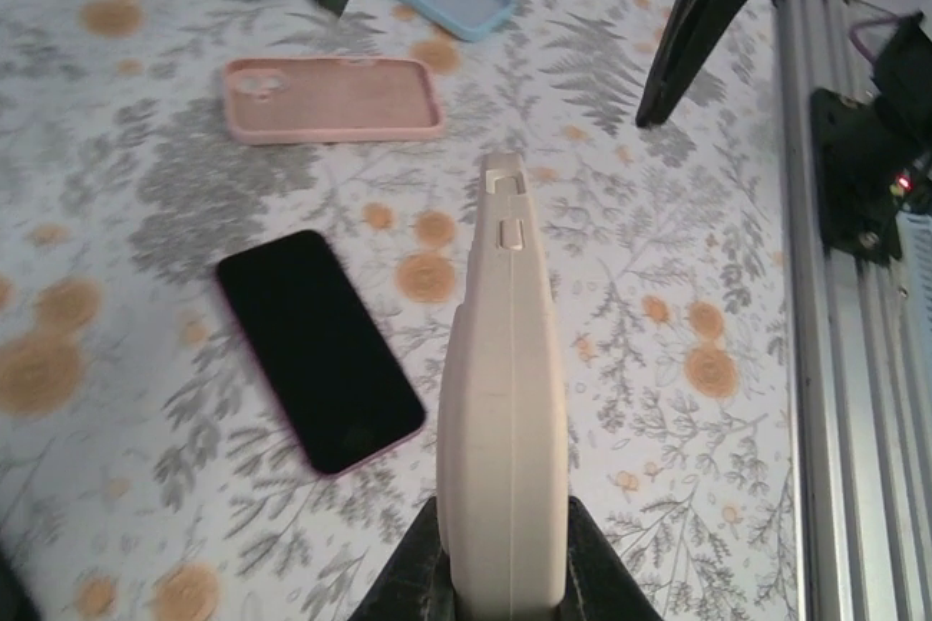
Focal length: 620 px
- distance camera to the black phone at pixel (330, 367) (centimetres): 35.1
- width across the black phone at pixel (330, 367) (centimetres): 6.9
